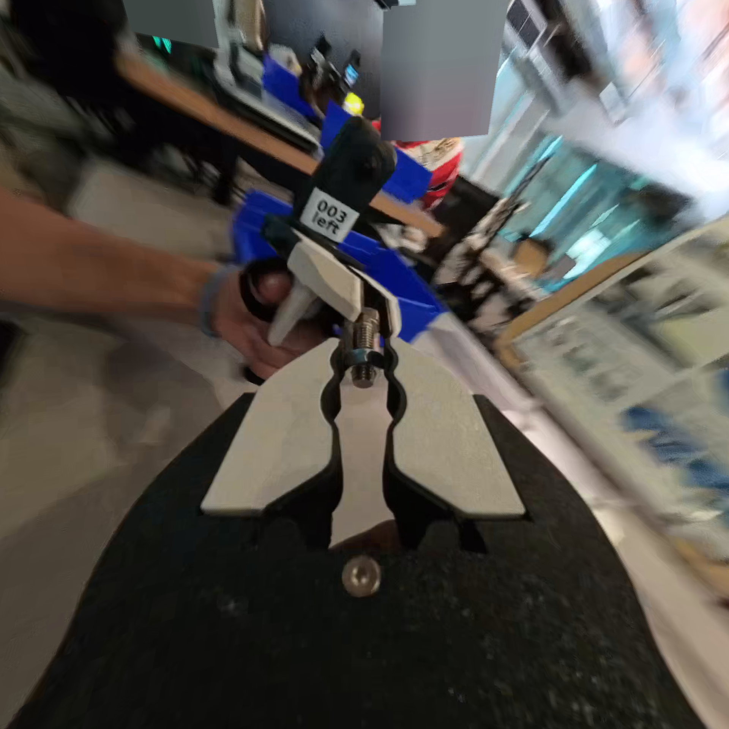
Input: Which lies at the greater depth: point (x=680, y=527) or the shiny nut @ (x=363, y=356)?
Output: Point (x=680, y=527)
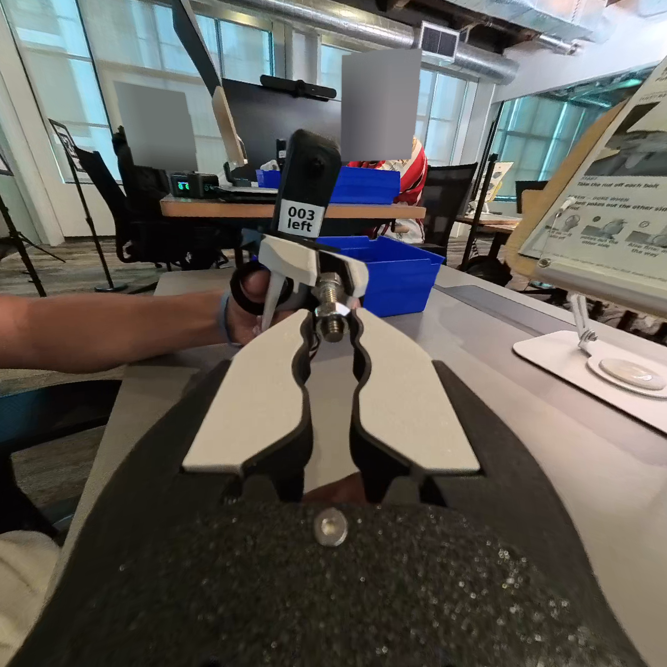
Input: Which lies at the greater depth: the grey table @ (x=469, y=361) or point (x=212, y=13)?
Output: Point (x=212, y=13)
